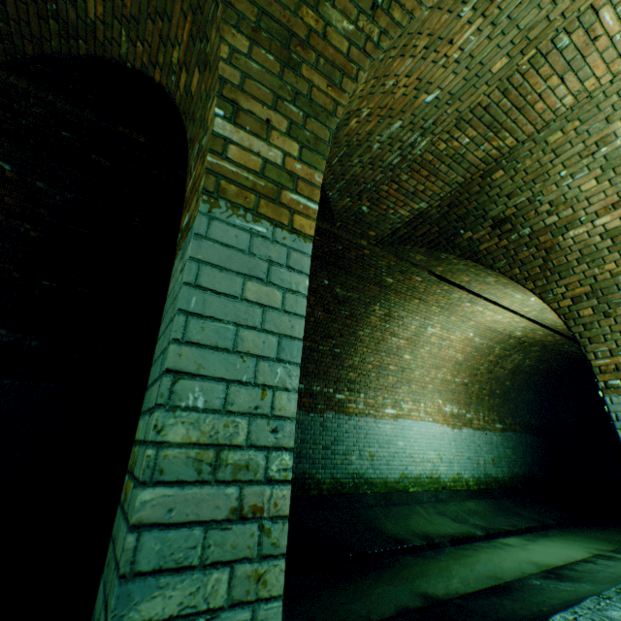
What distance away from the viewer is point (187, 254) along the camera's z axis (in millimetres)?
1060

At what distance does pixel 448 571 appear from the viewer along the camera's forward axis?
4.54 m

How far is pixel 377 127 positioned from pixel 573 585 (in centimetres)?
575

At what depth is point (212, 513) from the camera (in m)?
0.83

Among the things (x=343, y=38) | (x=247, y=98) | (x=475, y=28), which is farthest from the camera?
(x=475, y=28)

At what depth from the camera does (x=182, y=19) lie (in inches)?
67.7

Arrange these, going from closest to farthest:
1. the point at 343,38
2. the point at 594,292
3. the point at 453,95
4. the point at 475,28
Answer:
1. the point at 343,38
2. the point at 475,28
3. the point at 453,95
4. the point at 594,292

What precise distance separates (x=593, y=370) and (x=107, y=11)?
6.06 metres

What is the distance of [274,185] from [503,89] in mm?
3168

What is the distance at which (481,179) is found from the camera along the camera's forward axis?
13.2 feet

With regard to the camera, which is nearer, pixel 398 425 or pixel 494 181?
pixel 494 181

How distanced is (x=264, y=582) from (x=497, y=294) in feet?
24.1

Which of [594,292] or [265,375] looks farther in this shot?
[594,292]

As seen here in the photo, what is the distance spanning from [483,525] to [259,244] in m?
8.68

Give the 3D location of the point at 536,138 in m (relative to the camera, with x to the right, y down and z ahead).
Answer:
(2.53, -1.93, 3.49)

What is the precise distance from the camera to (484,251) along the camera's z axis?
4715 mm

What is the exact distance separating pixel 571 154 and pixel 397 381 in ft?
19.8

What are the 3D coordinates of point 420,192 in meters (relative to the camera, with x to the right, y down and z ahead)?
(1.53, -1.63, 4.30)

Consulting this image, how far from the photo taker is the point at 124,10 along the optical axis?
212 cm

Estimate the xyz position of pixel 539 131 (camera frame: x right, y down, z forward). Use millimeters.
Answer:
(2521, -1975, 3426)

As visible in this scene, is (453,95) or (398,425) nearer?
(453,95)

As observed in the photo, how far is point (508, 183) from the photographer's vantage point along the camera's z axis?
3975 mm

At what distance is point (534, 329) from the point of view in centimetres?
837
